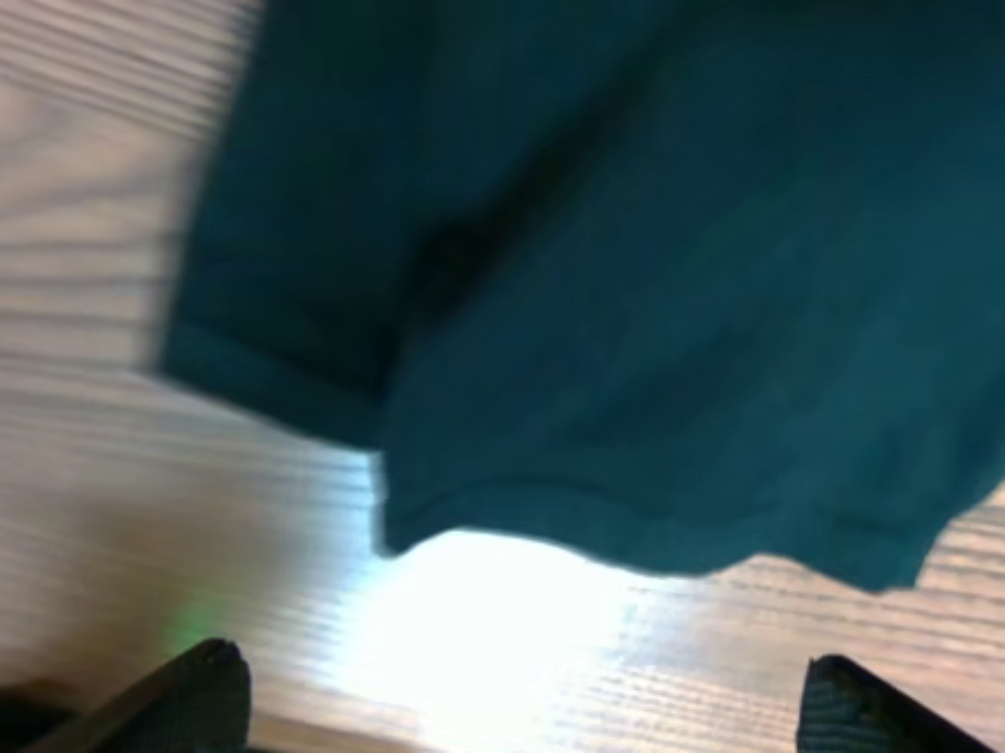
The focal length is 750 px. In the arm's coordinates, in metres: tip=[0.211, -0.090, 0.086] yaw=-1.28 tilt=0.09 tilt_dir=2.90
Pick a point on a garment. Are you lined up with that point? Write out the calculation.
Garment: pixel (698, 264)
Spot straight below the gripper: (544, 359)
Offset right in the picture ≈ 0.032 m
Offset up in the picture ≈ 0.025 m
Picture right, in the arm's axes = (cos(yaw), sin(yaw)) = (cos(-1.28), sin(-1.28)) = (0.287, -0.958)
Picture up, in the arm's axes = (-sin(yaw), cos(yaw)) = (0.958, 0.287)
Move = offset right * picture right + offset up * picture up = 0.032 * (0.287, -0.958) + 0.025 * (0.958, 0.287) = (0.033, -0.023) m
New position = tip + move = (0.211, -0.090) + (0.033, -0.023) = (0.244, -0.113) m
Distance to move = sqrt(0.033^2 + (-0.023)^2) = 0.040 m
Lined up (within 0.02 m)? 0.040 >= 0.02, so no
